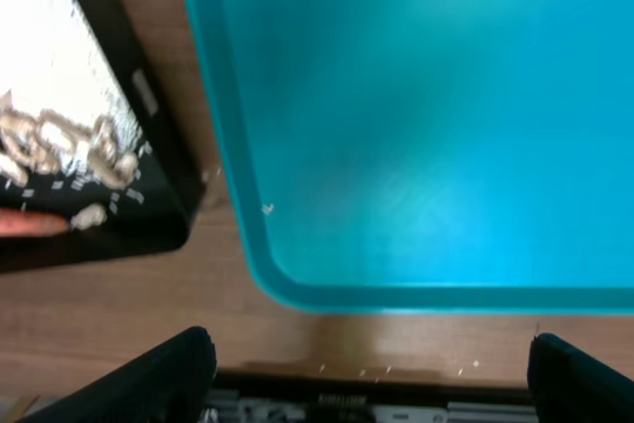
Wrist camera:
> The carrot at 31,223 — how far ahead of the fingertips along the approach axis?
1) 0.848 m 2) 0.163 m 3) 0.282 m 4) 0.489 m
2) 0.163 m
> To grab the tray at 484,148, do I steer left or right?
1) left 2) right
2) right
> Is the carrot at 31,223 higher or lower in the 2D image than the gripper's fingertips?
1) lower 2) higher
2) higher
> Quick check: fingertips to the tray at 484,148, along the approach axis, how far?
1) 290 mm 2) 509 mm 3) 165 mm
3) 165 mm
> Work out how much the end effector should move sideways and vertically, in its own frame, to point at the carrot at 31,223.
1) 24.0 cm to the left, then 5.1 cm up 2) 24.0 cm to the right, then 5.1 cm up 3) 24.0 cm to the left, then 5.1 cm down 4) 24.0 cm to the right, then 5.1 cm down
3) 24.0 cm to the left, then 5.1 cm down
